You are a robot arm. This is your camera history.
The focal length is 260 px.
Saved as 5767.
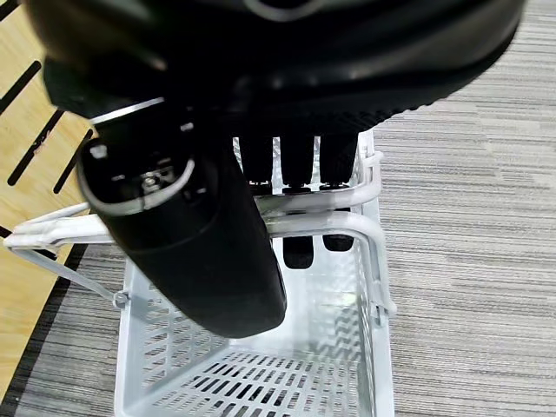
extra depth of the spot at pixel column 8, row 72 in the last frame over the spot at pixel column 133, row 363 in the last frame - 0.205 metres
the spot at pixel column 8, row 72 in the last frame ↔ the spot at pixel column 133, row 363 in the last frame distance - 0.571 metres
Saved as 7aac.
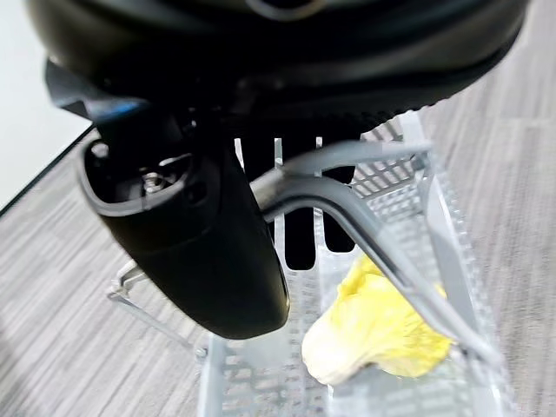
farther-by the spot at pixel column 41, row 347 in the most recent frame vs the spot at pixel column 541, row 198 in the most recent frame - 0.481 metres
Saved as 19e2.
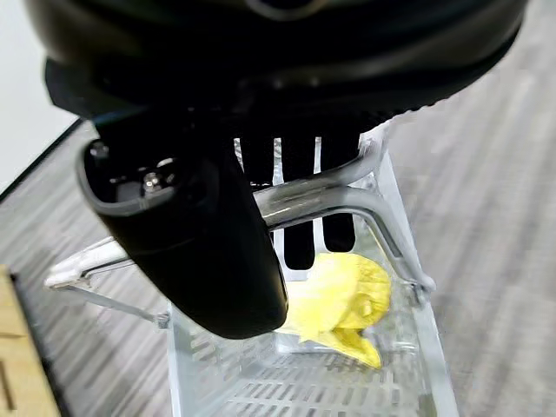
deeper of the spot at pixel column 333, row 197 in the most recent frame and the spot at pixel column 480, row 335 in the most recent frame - The spot at pixel column 480, row 335 in the most recent frame
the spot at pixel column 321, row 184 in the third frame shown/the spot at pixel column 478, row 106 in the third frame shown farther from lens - The spot at pixel column 478, row 106 in the third frame shown
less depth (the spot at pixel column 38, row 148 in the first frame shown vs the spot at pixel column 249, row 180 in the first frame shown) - The spot at pixel column 249, row 180 in the first frame shown
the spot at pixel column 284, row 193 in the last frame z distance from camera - 0.096 metres
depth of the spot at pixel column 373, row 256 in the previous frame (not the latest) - 0.107 metres
